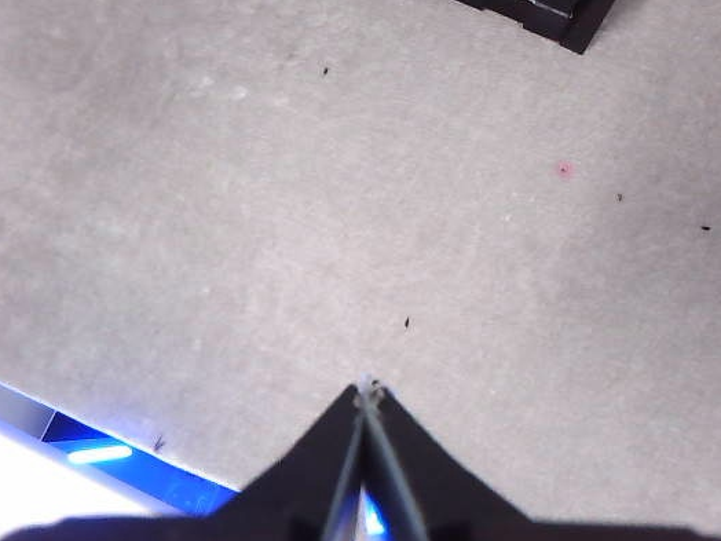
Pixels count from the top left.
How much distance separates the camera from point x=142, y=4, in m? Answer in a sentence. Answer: The z-distance from the camera to point x=142, y=4 is 0.401 meters.
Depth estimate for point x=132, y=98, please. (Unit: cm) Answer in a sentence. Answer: Point x=132, y=98 has a depth from the camera of 39.3 centimeters.
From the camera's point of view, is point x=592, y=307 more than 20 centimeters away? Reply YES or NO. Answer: YES
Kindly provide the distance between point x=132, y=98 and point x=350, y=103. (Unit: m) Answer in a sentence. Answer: The distance of point x=132, y=98 from point x=350, y=103 is about 0.136 meters.
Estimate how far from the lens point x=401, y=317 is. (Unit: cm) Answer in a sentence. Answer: Point x=401, y=317 has a depth from the camera of 36.9 centimeters.
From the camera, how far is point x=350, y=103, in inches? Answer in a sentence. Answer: From where the picture was taken, point x=350, y=103 is about 15.2 inches away.
